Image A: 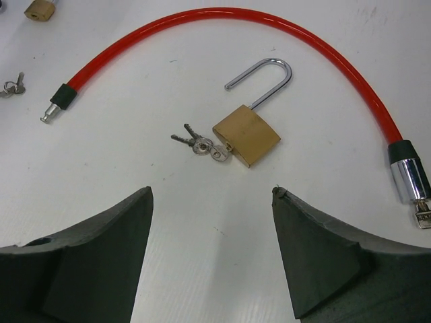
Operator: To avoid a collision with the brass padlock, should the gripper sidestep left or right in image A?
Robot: Right.
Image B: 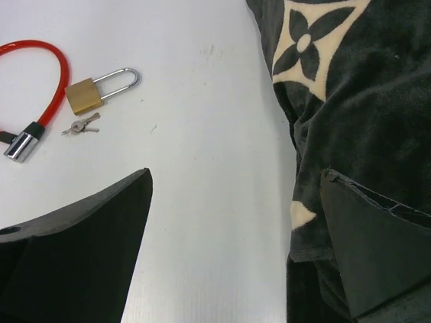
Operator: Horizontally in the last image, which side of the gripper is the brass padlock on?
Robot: Left.
